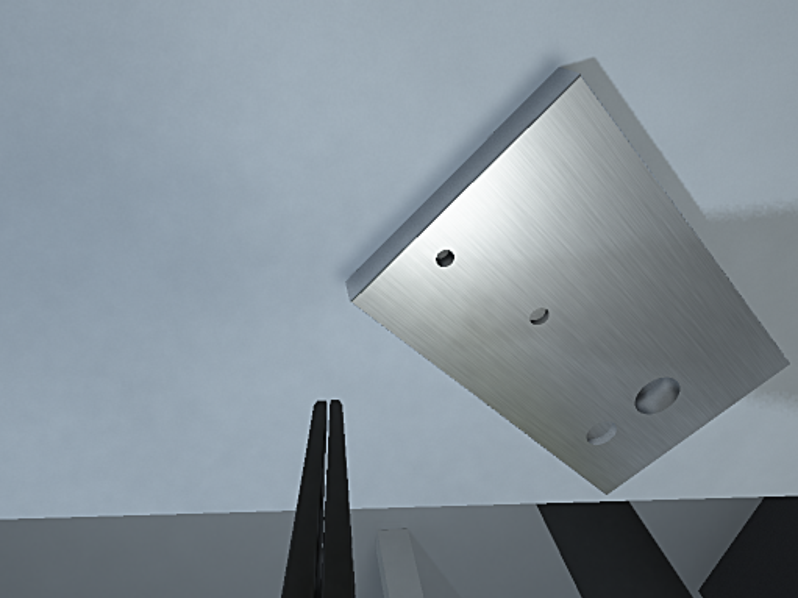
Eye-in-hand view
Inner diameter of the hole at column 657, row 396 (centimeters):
2.0
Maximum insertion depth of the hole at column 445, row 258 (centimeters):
0.7
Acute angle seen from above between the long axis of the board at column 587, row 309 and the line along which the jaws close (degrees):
45
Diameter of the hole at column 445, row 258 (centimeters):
0.6
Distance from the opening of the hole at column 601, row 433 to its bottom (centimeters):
0.4
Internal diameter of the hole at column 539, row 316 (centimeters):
0.7
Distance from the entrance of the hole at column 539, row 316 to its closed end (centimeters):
0.3
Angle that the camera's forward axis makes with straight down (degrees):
32
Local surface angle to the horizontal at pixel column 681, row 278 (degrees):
0
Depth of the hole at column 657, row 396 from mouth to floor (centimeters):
1.2
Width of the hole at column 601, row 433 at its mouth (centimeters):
1.4
